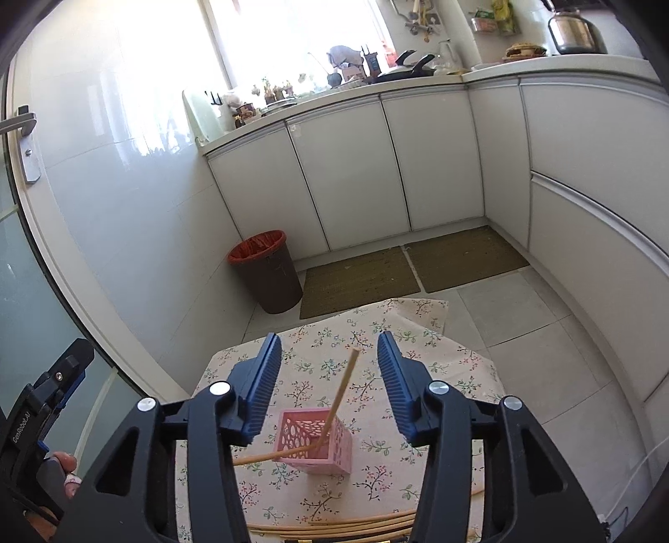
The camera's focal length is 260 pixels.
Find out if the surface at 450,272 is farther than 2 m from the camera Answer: no
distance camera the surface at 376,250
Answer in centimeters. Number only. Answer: 128.6
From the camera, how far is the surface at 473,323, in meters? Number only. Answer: 0.747
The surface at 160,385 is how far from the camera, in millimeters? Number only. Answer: 441
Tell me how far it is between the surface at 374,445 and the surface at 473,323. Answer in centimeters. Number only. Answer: 59.9
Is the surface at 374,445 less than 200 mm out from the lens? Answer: no
